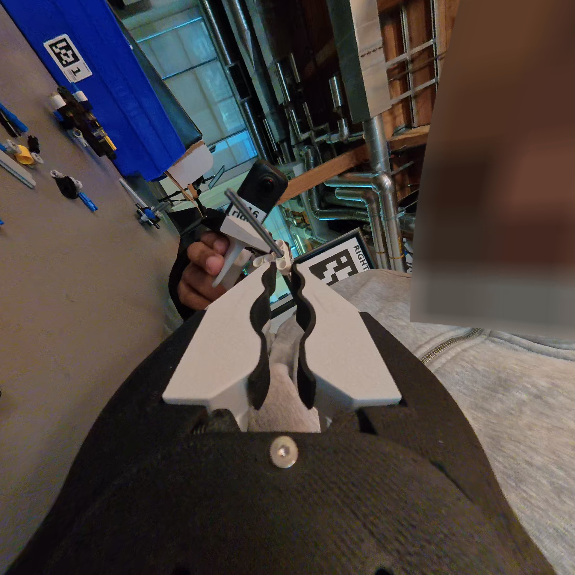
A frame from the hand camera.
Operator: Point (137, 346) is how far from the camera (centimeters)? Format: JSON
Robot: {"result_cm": 16.4}
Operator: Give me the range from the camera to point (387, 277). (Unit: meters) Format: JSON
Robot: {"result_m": 0.326}
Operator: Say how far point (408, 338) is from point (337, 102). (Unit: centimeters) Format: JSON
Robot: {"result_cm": 323.2}
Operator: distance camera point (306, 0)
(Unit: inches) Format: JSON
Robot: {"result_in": 117.6}
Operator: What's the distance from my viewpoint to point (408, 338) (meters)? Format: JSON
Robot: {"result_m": 0.232}
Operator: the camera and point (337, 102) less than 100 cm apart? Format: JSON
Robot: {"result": false}
